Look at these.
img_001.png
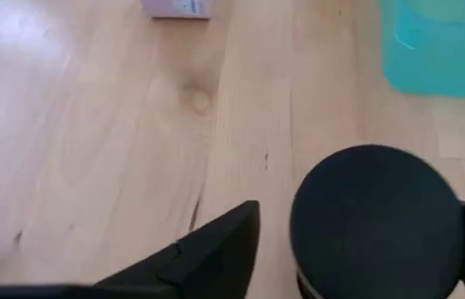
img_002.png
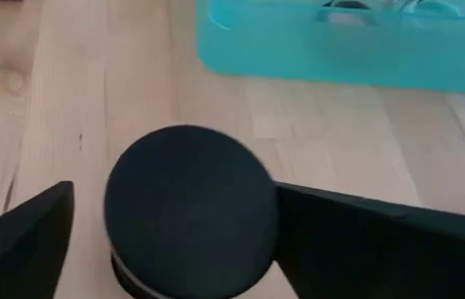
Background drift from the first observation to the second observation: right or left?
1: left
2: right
1: left

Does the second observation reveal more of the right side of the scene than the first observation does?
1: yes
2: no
1: yes

